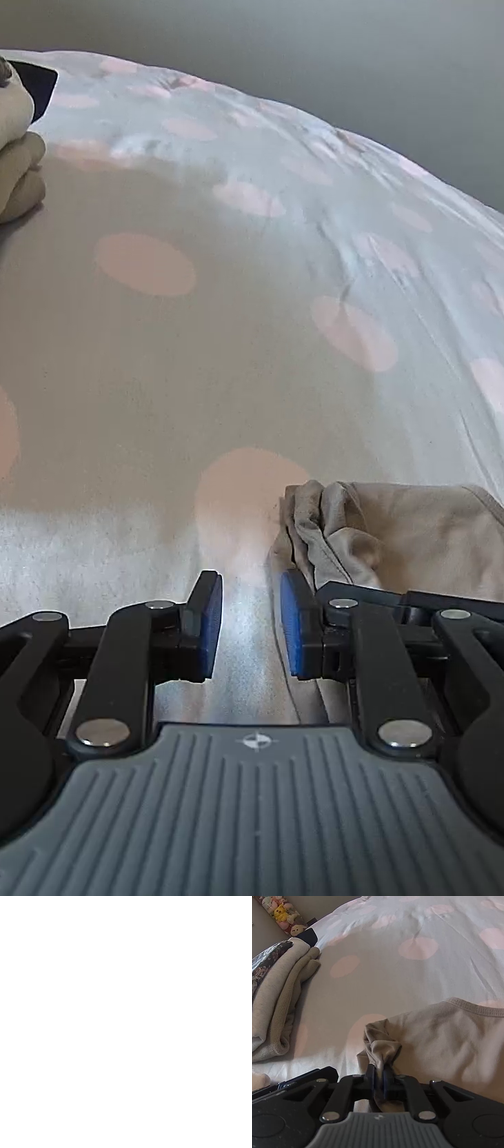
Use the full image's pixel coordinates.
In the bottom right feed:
Operator: Find which of the bedspread @ (425, 974) and point (338, 1085) lies farther from the camera.
Robot: The bedspread @ (425, 974).
Operator: Find which of point (409, 918) and point (351, 1001) lies farther from the camera.
Robot: Point (409, 918).
Operator: Find which of the beige garment @ (469, 1048) and point (346, 939) lies farther from the camera.
Robot: Point (346, 939).
Operator: Find which of point (341, 986) and point (381, 1034) lies farther from the camera.
Robot: Point (341, 986).
Operator: Guess how far point (340, 987) is from the lens.
Robot: 289 mm.
